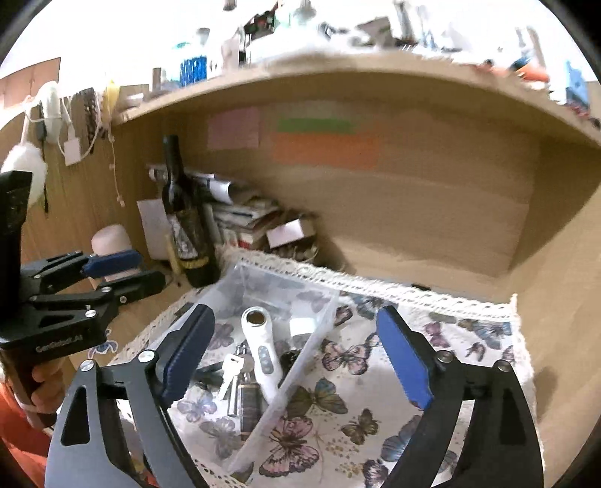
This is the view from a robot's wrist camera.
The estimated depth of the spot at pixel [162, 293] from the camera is 41.2 centimetres.
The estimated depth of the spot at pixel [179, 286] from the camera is 43.3 centimetres.
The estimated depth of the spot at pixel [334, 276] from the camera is 39.6 centimetres.
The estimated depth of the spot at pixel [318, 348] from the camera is 29.6 centimetres.
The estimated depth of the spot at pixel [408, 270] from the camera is 42.7 centimetres.
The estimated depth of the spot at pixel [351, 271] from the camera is 48.4 centimetres.
